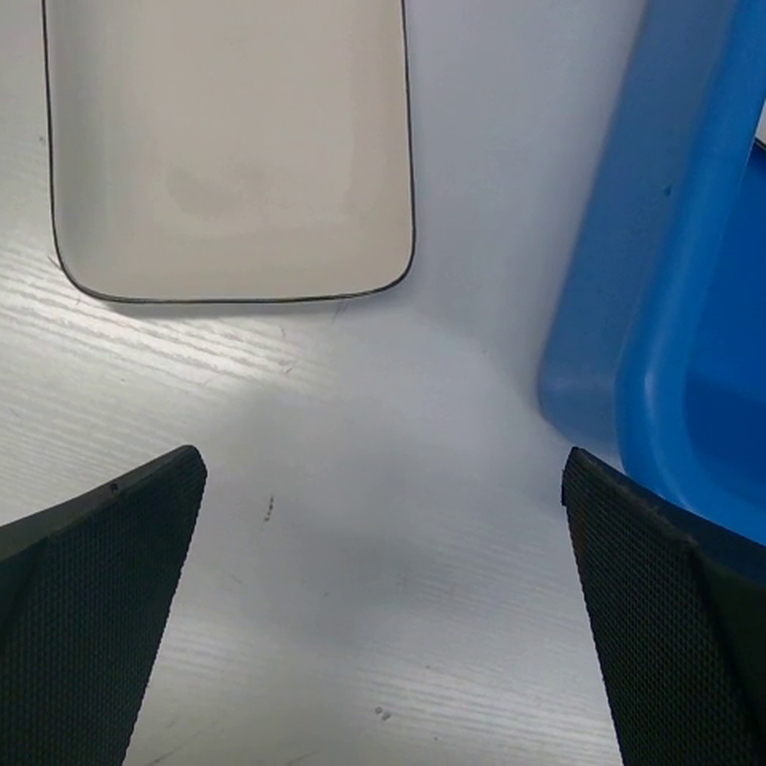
> how far from the rounded-rectangle plate located at x=230, y=146 are the gripper tips right now
Round it.
21 cm
